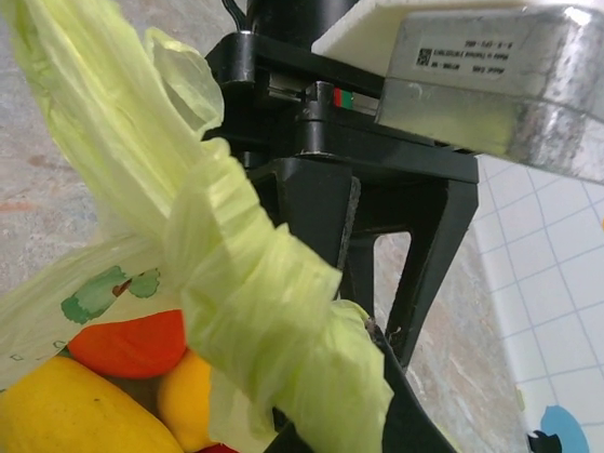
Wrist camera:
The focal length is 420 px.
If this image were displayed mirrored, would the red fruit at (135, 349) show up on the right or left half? right
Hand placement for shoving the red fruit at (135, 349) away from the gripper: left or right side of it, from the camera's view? right
